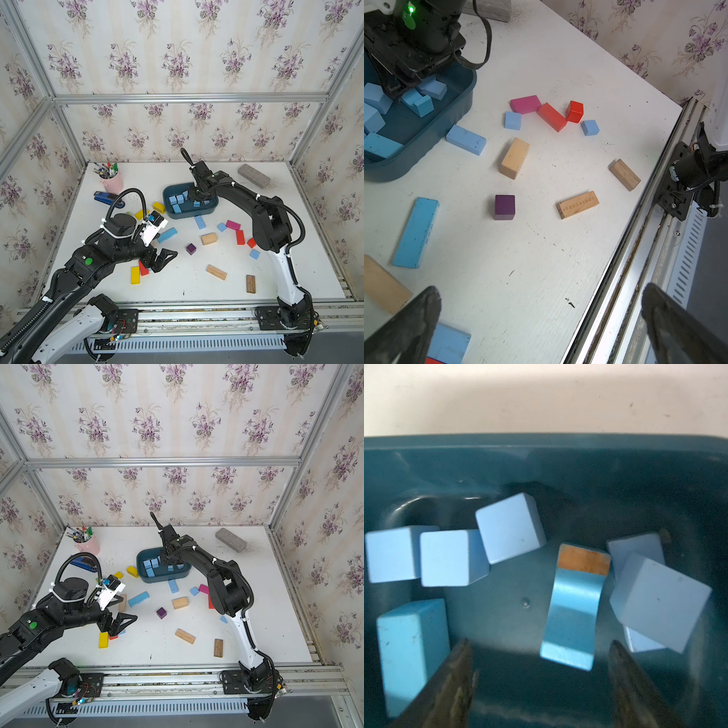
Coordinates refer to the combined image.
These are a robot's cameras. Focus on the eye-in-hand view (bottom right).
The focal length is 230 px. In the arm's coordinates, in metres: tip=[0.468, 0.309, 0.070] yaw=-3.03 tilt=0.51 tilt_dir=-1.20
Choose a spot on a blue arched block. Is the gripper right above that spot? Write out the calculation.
Blue arched block: pixel (575, 603)
Where the gripper would land: (550, 625)
Gap right in the picture ~ 0.013 m
Gap up in the picture ~ 0.011 m
Picture right, in the arm's axes = (cos(yaw), sin(yaw)) = (cos(-3.03), sin(-3.03)) = (-0.994, -0.111)
Picture up, in the arm's axes = (-sin(yaw), cos(yaw)) = (0.111, -0.994)
Move = gap right * picture right + gap up * picture up = 0.013 * (-0.994, -0.111) + 0.011 * (0.111, -0.994) = (-0.012, -0.012) m
Target = tip + move = (0.468, 0.309) + (-0.012, -0.012) = (0.456, 0.297) m
Distance to move = sqrt((-0.012)**2 + (-0.012)**2) = 0.017 m
Lined up (within 0.02 m)? 0.017 < 0.02, so yes
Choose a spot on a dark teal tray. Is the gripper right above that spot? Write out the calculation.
Dark teal tray: pixel (533, 442)
Where the gripper would land: (550, 625)
Gap right in the picture ~ -0.003 m
Gap up in the picture ~ 0.080 m
Picture right, in the arm's axes = (cos(yaw), sin(yaw)) = (cos(-3.03), sin(-3.03)) = (-0.994, -0.111)
Picture up, in the arm's axes = (-sin(yaw), cos(yaw)) = (0.111, -0.994)
Move = gap right * picture right + gap up * picture up = -0.003 * (-0.994, -0.111) + 0.080 * (0.111, -0.994) = (0.012, -0.079) m
Target = tip + move = (0.468, 0.309) + (0.012, -0.079) = (0.480, 0.230) m
Distance to move = sqrt(0.012**2 + (-0.079)**2) = 0.080 m
Lined up (within 0.02 m)? 0.080 >= 0.02, so no
